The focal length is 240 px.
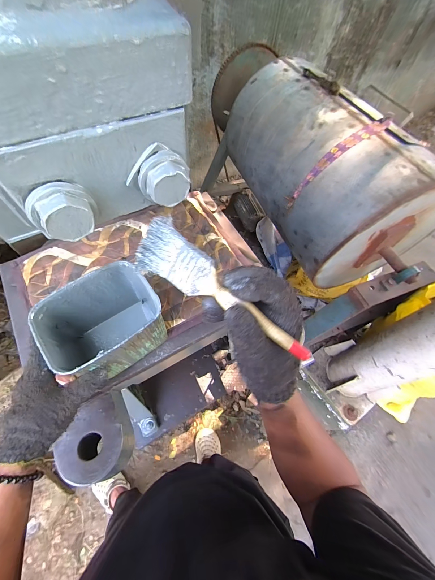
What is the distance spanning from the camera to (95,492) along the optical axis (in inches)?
40.29

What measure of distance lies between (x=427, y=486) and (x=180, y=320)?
1596mm

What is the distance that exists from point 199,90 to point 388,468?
2.346 meters

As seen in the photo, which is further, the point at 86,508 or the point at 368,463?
the point at 368,463

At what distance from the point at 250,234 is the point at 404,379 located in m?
1.109

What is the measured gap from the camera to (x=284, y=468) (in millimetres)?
317

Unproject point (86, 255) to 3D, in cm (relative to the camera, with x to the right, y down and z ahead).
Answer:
(-30.4, -8.0, 55.1)

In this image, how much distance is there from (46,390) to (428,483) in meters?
1.743

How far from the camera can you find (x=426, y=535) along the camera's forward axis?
1102 mm

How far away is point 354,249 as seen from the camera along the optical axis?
70.7 centimetres

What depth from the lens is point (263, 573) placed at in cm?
30.4

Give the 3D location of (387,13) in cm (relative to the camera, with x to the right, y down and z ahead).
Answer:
(110.5, -179.9, 154.0)

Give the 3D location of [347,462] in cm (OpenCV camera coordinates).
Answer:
(17.2, 22.9, 31.3)

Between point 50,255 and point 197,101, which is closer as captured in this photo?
point 50,255

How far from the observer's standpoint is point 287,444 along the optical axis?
0.293 metres

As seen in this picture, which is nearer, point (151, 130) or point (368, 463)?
point (151, 130)

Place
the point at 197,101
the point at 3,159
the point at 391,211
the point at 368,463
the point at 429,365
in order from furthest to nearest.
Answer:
1. the point at 197,101
2. the point at 368,463
3. the point at 429,365
4. the point at 391,211
5. the point at 3,159

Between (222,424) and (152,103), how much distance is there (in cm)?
133.1

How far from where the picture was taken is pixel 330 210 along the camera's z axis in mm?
673

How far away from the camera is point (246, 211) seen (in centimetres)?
150.8

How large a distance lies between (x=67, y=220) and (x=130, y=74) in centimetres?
12.2

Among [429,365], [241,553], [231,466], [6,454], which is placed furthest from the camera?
[429,365]

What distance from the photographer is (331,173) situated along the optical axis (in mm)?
666
